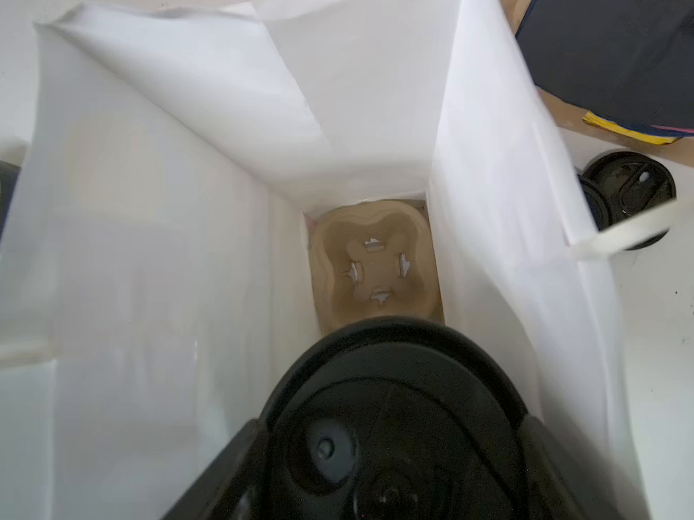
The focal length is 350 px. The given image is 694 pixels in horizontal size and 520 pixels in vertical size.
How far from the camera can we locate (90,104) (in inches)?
4.35

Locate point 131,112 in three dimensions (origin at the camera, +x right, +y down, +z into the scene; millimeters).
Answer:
(-68, -45, 121)

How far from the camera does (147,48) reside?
0.105 metres

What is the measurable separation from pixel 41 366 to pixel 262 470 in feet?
0.246

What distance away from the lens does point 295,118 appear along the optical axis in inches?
5.44

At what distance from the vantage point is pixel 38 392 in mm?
111

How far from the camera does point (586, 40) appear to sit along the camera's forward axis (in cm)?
25.7

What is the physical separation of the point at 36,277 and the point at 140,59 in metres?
0.064

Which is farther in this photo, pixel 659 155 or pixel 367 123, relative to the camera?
pixel 659 155

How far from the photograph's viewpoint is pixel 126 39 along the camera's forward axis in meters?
0.102

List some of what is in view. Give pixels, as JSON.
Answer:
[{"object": "takeout coffee", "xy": [390, 410]}, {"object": "brown pulp cup carrier", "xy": [374, 264]}]

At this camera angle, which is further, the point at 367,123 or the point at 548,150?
the point at 367,123

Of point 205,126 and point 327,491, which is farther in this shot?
point 205,126

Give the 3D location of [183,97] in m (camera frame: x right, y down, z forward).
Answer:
(-0.054, -0.052, 0.124)

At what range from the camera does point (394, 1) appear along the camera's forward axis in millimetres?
94

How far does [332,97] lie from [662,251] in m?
0.350

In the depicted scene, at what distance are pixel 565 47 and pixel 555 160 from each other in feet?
0.862

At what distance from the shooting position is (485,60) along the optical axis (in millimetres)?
92
